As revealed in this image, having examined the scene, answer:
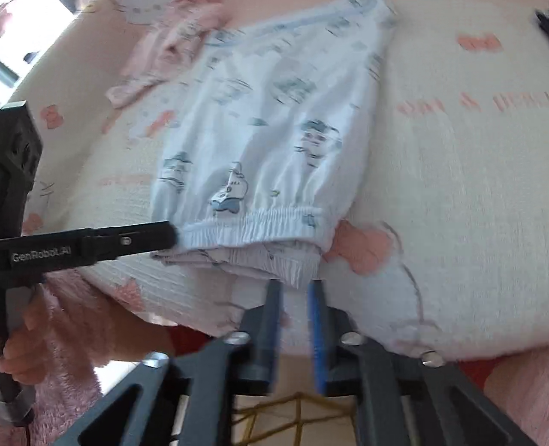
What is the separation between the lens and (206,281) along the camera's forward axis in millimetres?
201

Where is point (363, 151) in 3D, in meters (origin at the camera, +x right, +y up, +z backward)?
(0.062, 0.051, -0.174)

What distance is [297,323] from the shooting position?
0.542 feet

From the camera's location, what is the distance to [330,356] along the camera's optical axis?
7.5 cm

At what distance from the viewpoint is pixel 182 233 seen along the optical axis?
0.591ft

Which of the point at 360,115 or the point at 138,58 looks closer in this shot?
the point at 360,115

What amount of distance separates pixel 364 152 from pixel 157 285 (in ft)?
0.680

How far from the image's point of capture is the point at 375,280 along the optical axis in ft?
0.496

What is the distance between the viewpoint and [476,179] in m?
0.136

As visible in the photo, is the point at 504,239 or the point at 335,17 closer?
the point at 504,239

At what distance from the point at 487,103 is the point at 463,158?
0.218 feet

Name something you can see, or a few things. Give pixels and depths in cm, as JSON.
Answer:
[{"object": "pink garment", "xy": [164, 48], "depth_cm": 35.6}]

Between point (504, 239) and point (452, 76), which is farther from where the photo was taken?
point (452, 76)

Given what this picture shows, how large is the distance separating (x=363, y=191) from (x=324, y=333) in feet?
0.375

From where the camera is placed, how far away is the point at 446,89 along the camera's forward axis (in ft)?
0.541

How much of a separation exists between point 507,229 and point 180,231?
0.729 feet

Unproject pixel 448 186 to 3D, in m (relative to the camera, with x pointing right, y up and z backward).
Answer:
(0.114, 0.024, -0.144)

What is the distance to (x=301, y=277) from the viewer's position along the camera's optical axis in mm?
153
